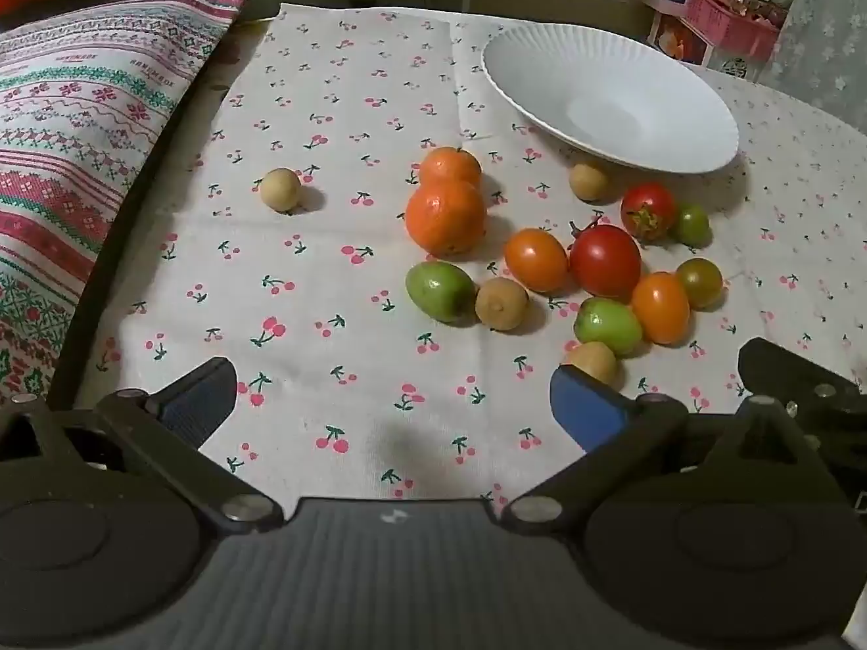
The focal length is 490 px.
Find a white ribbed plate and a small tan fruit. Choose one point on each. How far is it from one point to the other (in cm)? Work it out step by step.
White ribbed plate: at (607, 92), depth: about 38.0 cm
Small tan fruit: at (278, 190), depth: about 27.8 cm
Offset in the image plane: about 27.2 cm
Depth offset = 38.0 - 27.8 = 10.2 cm
Straight-line distance = sqrt(offset in the image plane^2 + depth offset^2) = sqrt(27.2^2 + 10.2^2) = 29.0 cm
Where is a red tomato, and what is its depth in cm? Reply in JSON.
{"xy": [603, 258], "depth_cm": 23.7}
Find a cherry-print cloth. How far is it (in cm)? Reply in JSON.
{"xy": [366, 398], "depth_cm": 21.3}
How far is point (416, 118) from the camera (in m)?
0.357
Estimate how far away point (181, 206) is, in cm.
28.9
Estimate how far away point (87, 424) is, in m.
0.078
